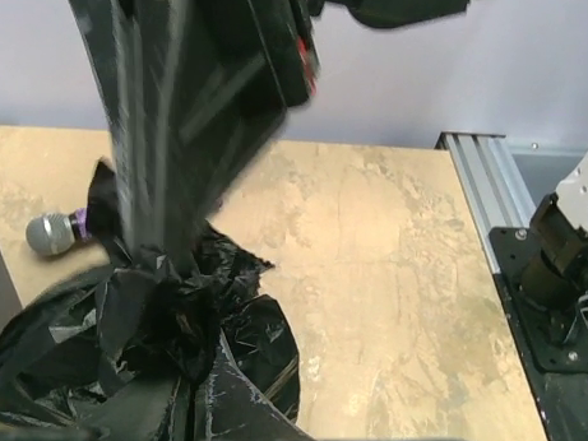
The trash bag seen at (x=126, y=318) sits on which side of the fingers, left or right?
Going by the photo, left.

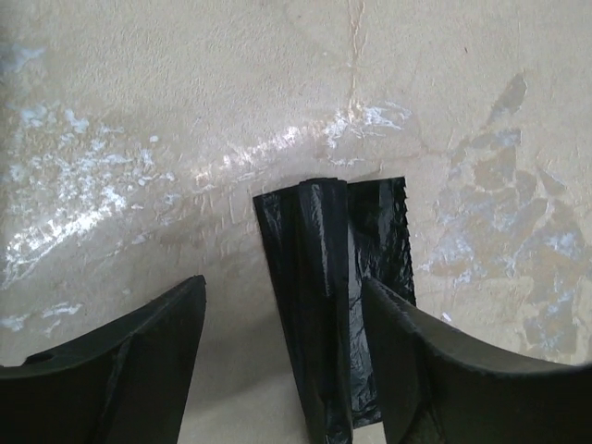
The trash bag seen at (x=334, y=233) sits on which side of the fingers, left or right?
Going by the photo, right.

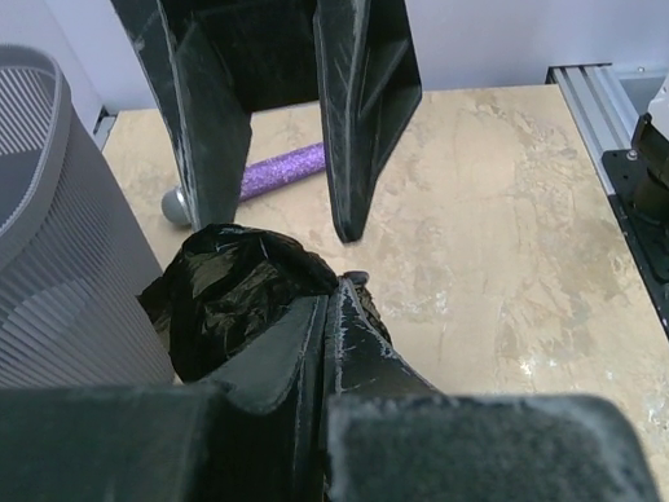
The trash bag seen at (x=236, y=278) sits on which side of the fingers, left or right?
Going by the photo, left.

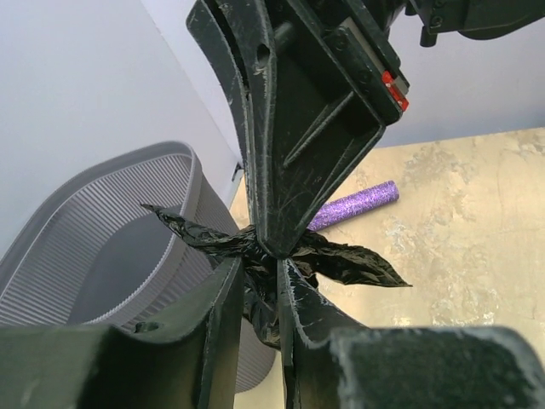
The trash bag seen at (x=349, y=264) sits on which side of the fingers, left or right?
Going by the photo, right.

